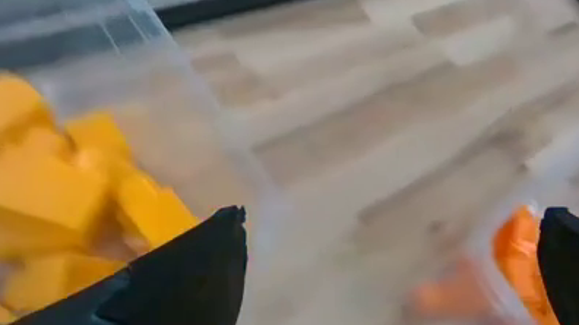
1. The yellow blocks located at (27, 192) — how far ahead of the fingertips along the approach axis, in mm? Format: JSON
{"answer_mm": 159}
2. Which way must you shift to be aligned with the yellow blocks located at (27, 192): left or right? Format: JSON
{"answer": "left"}
